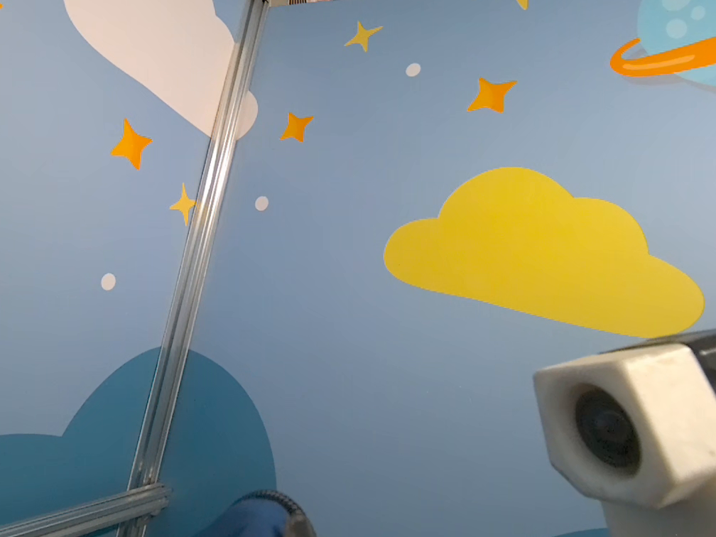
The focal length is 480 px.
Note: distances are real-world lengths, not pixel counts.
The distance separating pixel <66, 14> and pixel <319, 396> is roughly 0.54 meters.
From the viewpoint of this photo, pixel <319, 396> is 0.64 meters away.
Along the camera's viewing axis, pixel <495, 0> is 0.64 meters out.
